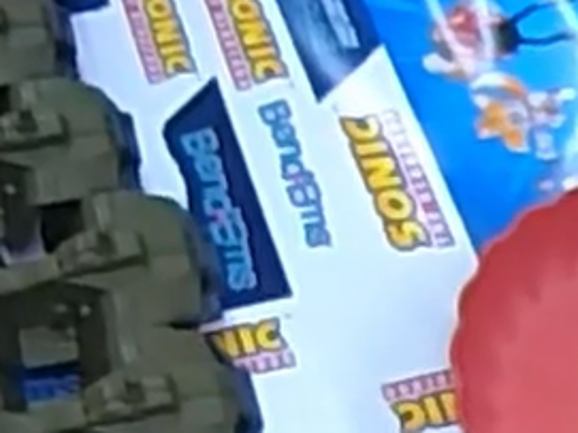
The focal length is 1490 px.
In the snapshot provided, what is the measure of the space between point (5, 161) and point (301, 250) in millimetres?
173

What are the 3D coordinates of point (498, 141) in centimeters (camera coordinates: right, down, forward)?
(11.9, -4.3, 87.7)

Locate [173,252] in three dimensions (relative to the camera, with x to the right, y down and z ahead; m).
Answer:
(-0.056, 0.018, 0.733)

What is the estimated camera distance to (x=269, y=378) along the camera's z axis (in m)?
0.781

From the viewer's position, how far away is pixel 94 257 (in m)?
0.714

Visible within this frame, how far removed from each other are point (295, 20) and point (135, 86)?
11.0 cm

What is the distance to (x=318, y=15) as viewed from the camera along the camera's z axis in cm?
90.6

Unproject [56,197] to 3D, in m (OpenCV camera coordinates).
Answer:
(-0.117, -0.010, 0.748)

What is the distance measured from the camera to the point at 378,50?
89.6cm

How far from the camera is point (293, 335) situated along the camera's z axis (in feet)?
2.601

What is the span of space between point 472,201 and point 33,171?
0.823 feet

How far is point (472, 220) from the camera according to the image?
841 mm

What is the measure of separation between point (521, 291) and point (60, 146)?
253 millimetres

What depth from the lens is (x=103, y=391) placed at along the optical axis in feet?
2.213

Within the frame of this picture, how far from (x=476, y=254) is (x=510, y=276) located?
0.025 metres

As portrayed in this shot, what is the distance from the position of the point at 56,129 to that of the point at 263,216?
13.4cm

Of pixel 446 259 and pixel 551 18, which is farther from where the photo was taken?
pixel 551 18

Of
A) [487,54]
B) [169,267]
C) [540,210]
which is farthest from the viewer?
[487,54]

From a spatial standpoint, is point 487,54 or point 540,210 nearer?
point 540,210

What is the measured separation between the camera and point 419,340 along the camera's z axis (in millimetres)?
790

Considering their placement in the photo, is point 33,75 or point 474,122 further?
point 474,122

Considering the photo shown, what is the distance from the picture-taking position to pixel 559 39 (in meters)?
0.925

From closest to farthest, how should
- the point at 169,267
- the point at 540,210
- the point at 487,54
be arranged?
the point at 169,267 → the point at 540,210 → the point at 487,54
